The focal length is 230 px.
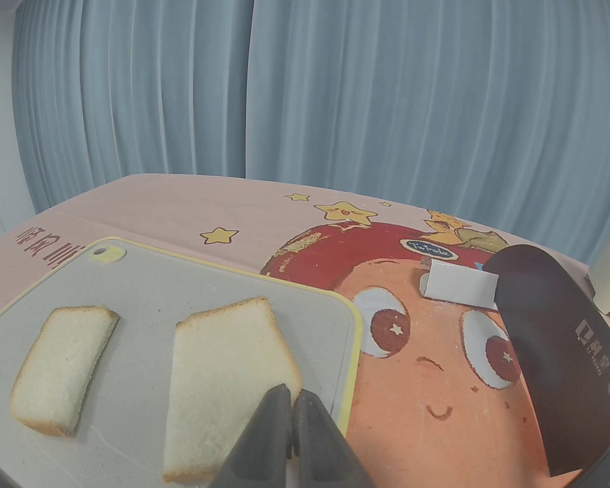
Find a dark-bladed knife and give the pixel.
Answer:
(569, 360)

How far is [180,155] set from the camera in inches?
38.97

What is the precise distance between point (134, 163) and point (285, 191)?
1.229 meters

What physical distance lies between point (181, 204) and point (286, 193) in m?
0.153

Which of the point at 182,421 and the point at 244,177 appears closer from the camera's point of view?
the point at 182,421

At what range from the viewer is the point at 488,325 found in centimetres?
13.4

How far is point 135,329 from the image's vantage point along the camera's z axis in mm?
105

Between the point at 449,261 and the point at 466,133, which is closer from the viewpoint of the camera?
the point at 449,261

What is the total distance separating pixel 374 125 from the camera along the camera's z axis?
0.739 m

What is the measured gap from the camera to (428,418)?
79 mm

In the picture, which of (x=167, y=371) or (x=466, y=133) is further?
(x=466, y=133)

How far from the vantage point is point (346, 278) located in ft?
0.563

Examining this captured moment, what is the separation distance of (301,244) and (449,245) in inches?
7.05

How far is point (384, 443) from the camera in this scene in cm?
7.1

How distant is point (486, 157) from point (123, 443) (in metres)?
1.016

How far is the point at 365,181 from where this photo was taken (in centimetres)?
83.5

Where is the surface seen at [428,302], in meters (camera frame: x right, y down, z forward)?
(0.091, 0.041, 0.153)

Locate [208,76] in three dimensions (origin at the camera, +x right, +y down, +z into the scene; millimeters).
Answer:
(-371, -685, 774)
